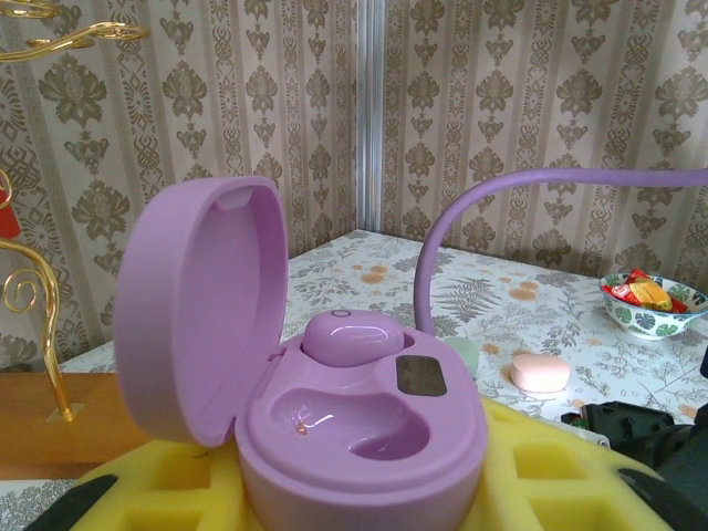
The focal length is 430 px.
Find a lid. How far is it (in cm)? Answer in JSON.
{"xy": [202, 287], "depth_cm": 7.3}
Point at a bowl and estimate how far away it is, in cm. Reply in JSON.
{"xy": [653, 325], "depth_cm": 51.6}
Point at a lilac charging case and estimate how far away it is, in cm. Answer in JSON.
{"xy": [372, 445], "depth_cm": 6.6}
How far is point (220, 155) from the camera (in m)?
0.648
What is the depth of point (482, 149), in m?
0.820
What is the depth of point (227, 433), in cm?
6.4
